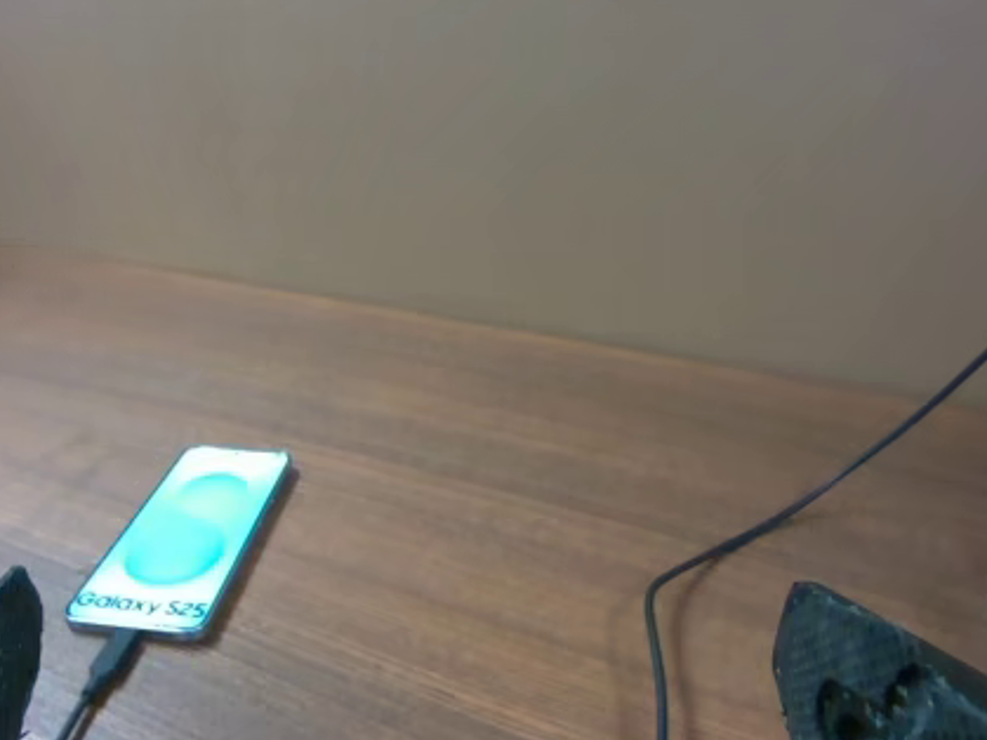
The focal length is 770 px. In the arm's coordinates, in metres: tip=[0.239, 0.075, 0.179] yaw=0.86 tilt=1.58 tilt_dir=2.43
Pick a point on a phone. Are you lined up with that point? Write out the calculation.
Phone: pixel (159, 585)
Where the gripper would land if it went straight down: below the image
Gap right in the image ≈ -0.118 m
Gap up in the image ≈ 0.207 m
Image right, in the arm's axes = (cos(yaw), sin(yaw)) = (cos(0.86), sin(0.86)) = (0.652, 0.758)
Image up, in the arm's axes = (-sin(yaw), cos(yaw)) = (-0.758, 0.652)
Move = gap right * image right + gap up * image up = -0.118 * (0.652, 0.758) + 0.207 * (-0.758, 0.652) = (-0.234, 0.046) m
Target = tip + move = (0.239, 0.075) + (-0.234, 0.046) = (0.005, 0.121) m
Length of the move = sqrt((-0.234)^2 + 0.046^2) = 0.238 m
Lined up (within 0.02 m)? 0.238 >= 0.02, so no
